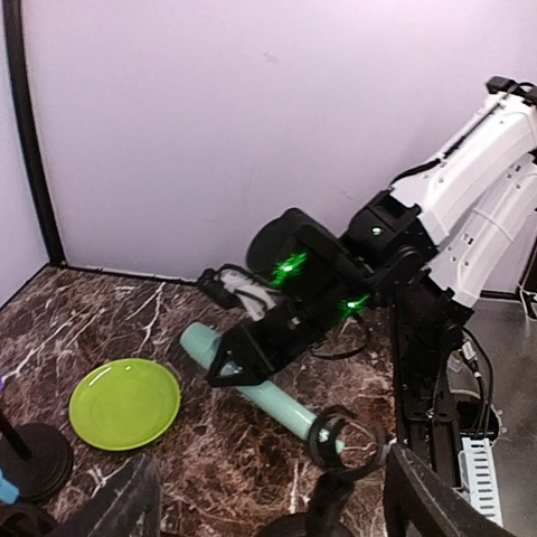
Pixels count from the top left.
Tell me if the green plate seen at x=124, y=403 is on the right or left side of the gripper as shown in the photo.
left
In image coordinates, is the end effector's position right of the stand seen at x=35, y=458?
yes
